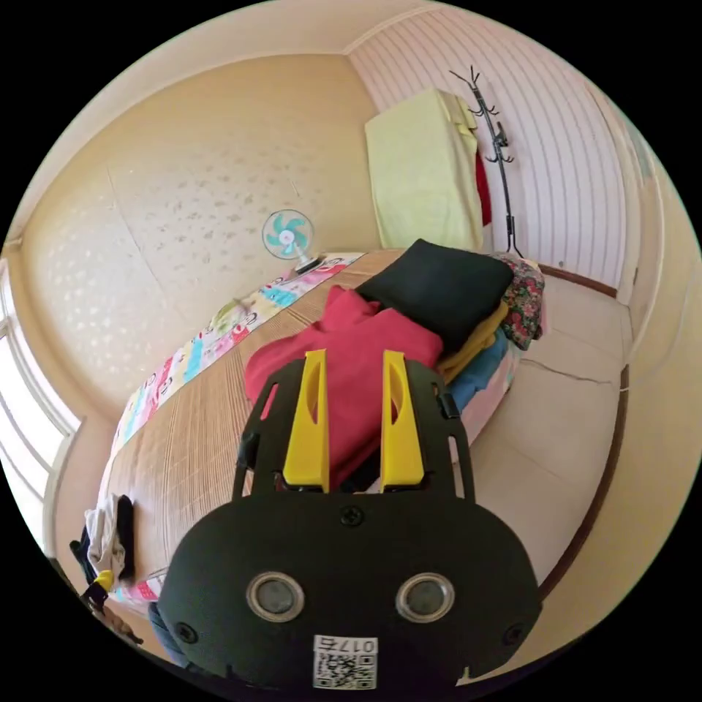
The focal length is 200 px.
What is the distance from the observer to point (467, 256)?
0.359m

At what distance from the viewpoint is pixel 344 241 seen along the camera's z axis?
1779 mm

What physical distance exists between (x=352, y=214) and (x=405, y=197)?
528 mm

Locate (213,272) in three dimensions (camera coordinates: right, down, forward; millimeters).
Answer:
(-1094, -678, 1343)

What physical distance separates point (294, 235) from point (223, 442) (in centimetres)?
137.8

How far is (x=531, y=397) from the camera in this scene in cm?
85.8

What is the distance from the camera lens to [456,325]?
28.0 cm

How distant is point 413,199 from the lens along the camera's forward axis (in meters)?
1.374

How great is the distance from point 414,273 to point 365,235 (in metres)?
1.771

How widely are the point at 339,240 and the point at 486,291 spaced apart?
70.75 inches

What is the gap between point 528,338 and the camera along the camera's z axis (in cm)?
40.4

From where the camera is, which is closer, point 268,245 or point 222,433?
point 222,433

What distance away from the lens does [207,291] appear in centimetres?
137.4

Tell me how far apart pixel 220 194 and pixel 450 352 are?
1909mm

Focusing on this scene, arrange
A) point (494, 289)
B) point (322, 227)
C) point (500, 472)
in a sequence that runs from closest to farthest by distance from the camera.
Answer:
point (494, 289) < point (500, 472) < point (322, 227)

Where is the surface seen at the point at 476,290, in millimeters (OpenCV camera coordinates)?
(215, -113, 298)

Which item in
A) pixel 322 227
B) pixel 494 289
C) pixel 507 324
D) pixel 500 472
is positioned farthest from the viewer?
pixel 322 227

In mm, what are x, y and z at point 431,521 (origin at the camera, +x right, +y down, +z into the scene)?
(22, 44, 41)

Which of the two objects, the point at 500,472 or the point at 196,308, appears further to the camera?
the point at 196,308

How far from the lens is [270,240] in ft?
4.277

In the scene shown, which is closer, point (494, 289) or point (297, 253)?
point (494, 289)

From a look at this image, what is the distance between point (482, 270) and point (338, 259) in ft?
3.716

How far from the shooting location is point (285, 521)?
0.139ft
